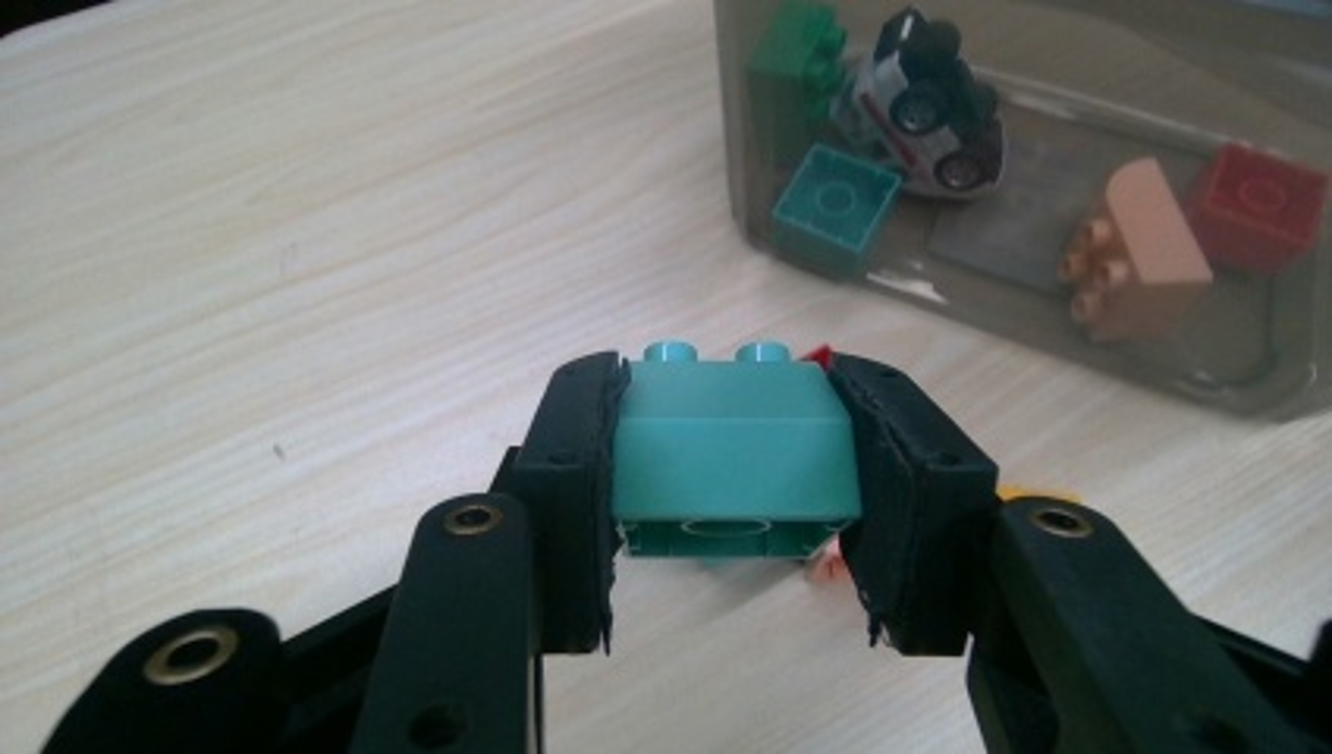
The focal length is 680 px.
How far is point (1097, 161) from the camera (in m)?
0.259
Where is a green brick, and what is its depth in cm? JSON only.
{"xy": [799, 48], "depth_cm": 22.6}
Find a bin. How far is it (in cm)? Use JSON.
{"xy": [1003, 322], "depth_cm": 22.7}
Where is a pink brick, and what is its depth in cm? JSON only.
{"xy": [1135, 246], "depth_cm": 19.8}
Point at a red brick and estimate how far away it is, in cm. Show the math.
Location: (1258, 202)
Opposite edges: (1234, 268), (1274, 155)
Apparent span = sqrt((1274 - 1234)**2 + (268 - 155)**2) = 120 px
Actual span ~ 3.8 cm
Depth = focal length * actual span / apparent span = 680 * 3.8 / 120 = 21.5 cm
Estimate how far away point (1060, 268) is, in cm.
23.2
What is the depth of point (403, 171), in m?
0.279
